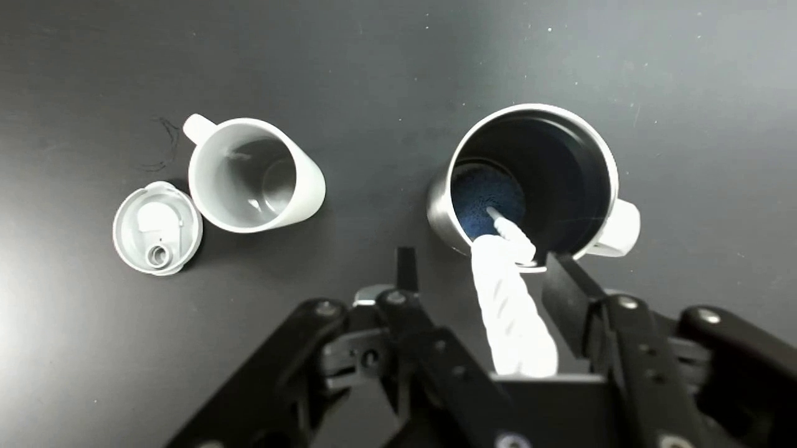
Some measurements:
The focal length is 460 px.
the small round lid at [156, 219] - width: 4 in
